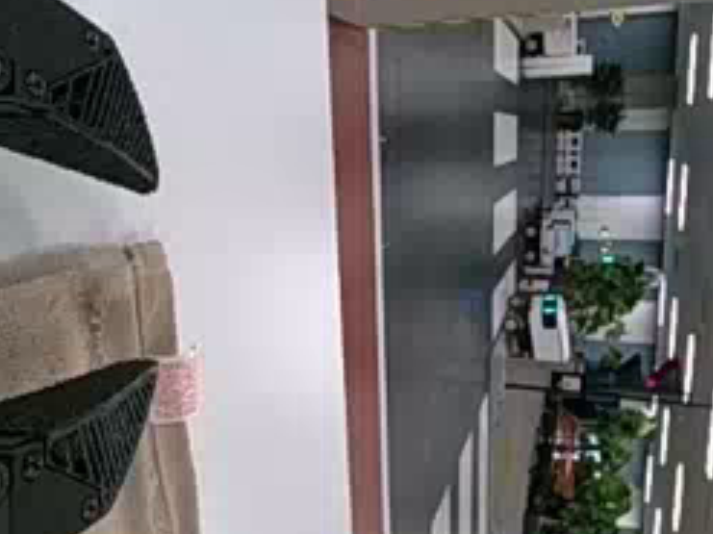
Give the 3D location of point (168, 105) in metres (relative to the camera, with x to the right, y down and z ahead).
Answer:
(-0.076, -0.066, 0.257)

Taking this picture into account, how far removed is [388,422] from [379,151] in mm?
1434

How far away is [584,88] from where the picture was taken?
41.945ft

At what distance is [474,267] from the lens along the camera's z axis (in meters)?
5.479

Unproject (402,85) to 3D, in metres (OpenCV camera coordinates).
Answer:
(0.249, -0.972, 3.349)

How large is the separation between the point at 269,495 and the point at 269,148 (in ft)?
0.625

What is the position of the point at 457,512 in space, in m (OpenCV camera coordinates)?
(0.823, 1.996, 5.017)

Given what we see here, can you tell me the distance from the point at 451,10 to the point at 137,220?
2264 millimetres

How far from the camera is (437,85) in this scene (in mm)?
4047

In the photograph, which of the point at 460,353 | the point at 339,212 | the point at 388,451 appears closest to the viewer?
the point at 339,212

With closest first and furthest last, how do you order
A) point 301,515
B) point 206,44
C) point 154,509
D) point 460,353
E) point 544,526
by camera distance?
1. point 154,509
2. point 206,44
3. point 301,515
4. point 460,353
5. point 544,526

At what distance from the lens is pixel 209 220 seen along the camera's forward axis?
0.287 meters

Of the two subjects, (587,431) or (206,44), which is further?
(587,431)

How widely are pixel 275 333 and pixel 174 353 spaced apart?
4.22 inches

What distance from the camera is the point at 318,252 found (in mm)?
392

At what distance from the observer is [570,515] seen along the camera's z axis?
9614 mm

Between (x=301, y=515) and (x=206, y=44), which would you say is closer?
(x=206, y=44)

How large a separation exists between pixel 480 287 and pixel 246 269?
5.633 meters

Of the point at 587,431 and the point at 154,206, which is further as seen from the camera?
the point at 587,431

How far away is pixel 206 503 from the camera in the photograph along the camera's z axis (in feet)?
0.969

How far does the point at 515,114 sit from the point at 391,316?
5.195 m

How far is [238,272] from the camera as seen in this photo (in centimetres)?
31.0

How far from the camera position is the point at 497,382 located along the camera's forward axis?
655.9 centimetres
